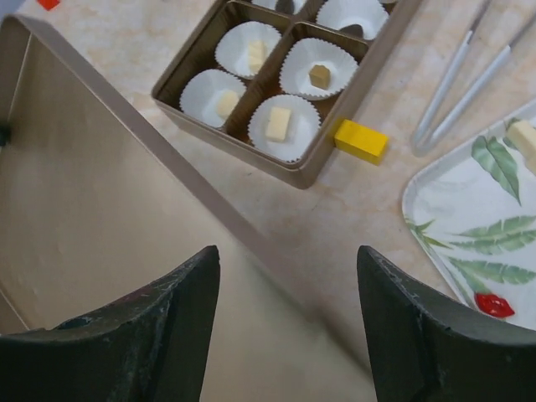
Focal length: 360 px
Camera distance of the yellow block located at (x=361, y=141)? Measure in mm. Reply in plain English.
Along the camera's viewing axis, the yellow block located at (x=361, y=141) is 367 millimetres out.
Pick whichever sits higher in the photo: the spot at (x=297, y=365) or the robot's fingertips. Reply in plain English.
The robot's fingertips are higher in the photo.
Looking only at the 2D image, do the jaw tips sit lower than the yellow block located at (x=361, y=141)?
Yes.
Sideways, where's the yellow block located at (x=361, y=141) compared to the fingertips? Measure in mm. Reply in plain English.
Laterally, the yellow block located at (x=361, y=141) lies away from the gripper tips by 68 millimetres to the right.
